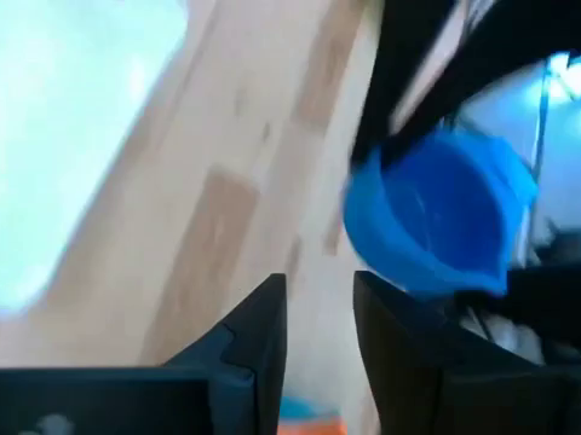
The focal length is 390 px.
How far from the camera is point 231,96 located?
0.331 metres

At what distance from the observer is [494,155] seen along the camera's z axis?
167mm

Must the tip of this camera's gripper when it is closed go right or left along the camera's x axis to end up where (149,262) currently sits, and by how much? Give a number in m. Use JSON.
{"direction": "left", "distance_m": 0.109}

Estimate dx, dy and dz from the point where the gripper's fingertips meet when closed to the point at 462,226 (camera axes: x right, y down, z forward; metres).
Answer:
(0.065, -0.016, 0.057)

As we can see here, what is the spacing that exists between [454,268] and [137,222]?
21.3 centimetres

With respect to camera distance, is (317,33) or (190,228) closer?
(190,228)

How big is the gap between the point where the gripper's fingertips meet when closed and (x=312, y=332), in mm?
248

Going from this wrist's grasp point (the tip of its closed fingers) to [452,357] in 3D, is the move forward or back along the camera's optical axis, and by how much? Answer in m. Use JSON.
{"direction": "back", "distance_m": 0.048}

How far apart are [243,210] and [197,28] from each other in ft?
0.511

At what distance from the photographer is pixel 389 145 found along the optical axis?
0.149 m

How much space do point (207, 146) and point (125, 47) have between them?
0.093 m

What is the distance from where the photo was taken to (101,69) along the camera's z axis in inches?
10.79

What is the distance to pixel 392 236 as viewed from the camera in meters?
0.145

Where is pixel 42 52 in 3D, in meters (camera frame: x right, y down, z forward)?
(-0.164, -0.109, 0.255)

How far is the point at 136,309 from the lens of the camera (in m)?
0.267

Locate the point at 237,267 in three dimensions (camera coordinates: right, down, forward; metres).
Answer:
(-0.043, 0.040, 0.313)

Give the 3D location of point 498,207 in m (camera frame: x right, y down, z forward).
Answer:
(0.085, -0.004, 0.161)

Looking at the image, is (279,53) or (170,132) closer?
(170,132)

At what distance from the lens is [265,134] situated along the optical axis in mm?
345

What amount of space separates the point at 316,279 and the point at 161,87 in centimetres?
20.5

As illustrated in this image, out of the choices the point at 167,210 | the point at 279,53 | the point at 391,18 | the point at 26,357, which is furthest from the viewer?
the point at 279,53

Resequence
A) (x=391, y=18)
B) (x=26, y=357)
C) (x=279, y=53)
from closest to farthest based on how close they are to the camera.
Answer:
1. (x=391, y=18)
2. (x=26, y=357)
3. (x=279, y=53)

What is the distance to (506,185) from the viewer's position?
6.43 inches

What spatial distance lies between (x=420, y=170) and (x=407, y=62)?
50 millimetres

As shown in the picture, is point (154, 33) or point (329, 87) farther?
point (329, 87)

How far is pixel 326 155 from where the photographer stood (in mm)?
379

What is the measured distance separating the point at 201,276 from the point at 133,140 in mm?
111
